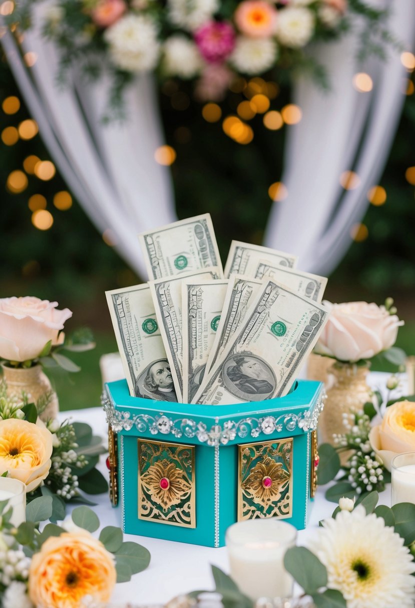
What distance separates the gold floral medallion at (166,483) from the camera, in inches? Digits only. Answer: 43.4
Does the glass votive holder at (260,557) or the hundred dollar bill at (265,349) sit farther from the camera? Answer: hundred dollar bill
the glass votive holder at (260,557) broader than 1.2 inches Answer: Yes.
